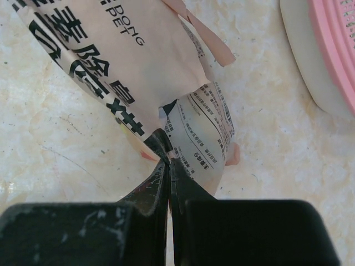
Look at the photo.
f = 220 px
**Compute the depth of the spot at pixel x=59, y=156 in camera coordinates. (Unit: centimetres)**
26.2

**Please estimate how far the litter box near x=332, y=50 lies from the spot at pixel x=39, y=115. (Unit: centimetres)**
36.1

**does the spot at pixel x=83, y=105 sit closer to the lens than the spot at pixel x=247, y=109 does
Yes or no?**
yes

